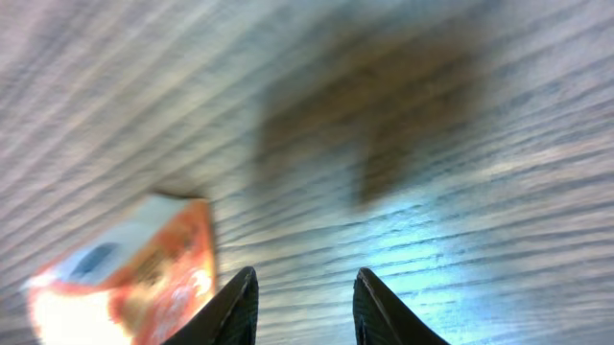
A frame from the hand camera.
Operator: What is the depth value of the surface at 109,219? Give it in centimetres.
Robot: 13.7
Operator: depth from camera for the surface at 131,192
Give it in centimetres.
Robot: 12.9
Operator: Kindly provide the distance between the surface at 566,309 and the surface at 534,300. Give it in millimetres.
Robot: 11
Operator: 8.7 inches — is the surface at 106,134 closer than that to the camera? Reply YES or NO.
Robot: YES.
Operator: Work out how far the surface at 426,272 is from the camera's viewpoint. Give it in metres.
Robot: 0.116
